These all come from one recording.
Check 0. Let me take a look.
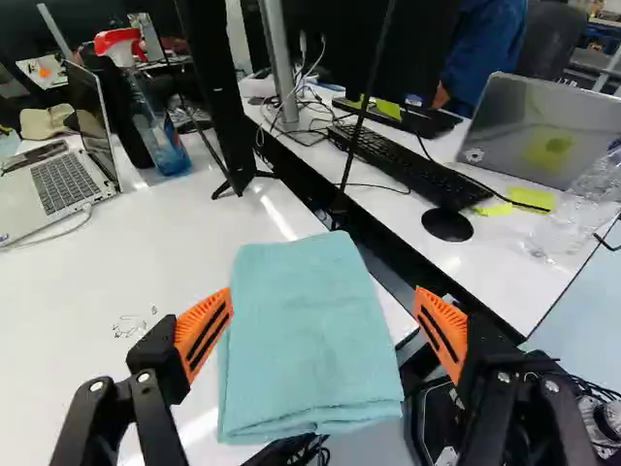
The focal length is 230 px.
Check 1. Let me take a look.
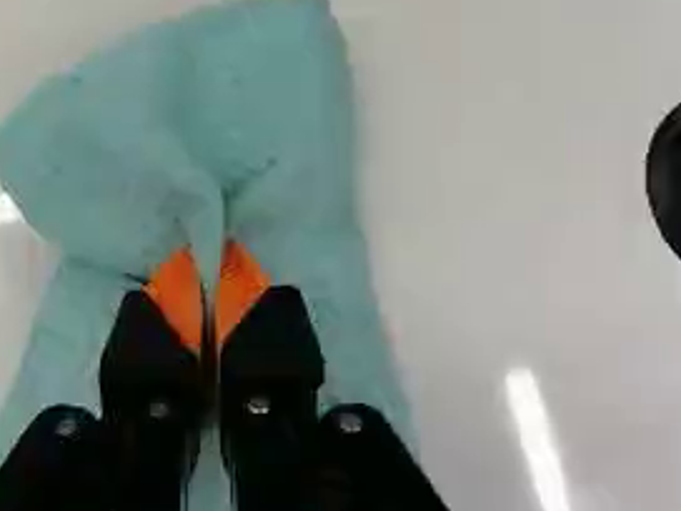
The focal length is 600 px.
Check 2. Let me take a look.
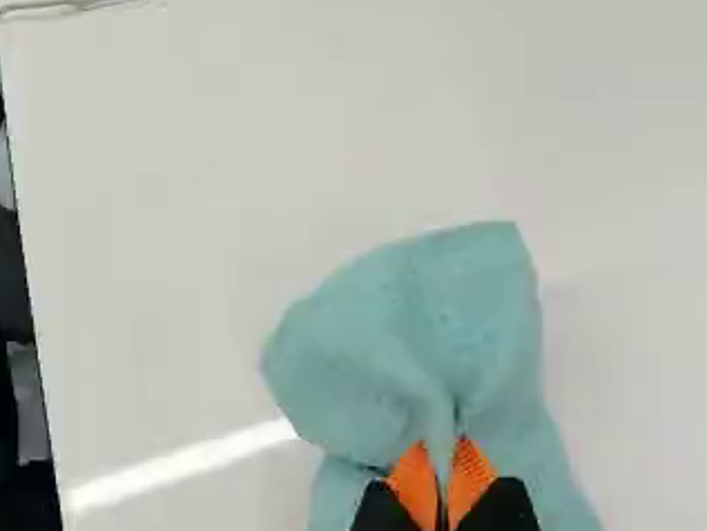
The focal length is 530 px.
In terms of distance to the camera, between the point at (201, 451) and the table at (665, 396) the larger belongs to the point at (201, 451).
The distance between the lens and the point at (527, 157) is 336 mm.
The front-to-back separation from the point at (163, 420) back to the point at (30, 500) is 405 mm.
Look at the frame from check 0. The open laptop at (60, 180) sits 521 mm from the camera.
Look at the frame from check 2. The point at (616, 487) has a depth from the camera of 243 mm.
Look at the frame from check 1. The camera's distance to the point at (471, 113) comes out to 270 mm.
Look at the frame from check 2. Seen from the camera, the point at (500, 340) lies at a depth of 203 mm.
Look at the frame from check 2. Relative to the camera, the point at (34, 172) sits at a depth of 420 mm.
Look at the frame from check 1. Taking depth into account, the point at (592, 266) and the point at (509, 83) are 82 mm apart.
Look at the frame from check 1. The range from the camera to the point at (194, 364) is 136 mm.
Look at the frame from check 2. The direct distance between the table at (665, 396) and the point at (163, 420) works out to 285 mm.
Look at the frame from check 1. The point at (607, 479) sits 272 mm from the camera.
